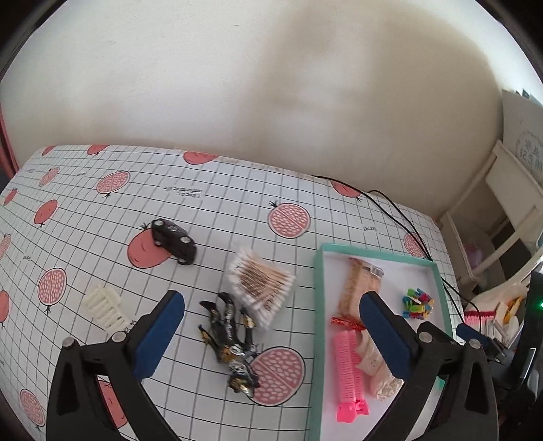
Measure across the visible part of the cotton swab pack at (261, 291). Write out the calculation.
Actual size ≈ 6.9 cm
Opposite edges: (226, 270), (283, 305)
Size in pixels = √((283 − 226)² + (305 − 270)²) = 67 px
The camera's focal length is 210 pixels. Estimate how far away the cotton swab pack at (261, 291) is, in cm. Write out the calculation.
Distance from the camera = focal length × actual size ÷ size in pixels = 210 × 6.9 ÷ 67 = 21.6 cm
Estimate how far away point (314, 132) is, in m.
0.381
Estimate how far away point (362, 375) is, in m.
0.168
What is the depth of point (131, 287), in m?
0.199
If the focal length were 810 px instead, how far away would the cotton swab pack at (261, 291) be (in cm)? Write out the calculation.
Distance from the camera = focal length × actual size ÷ size in pixels = 810 × 6.9 ÷ 67 = 83.4 cm
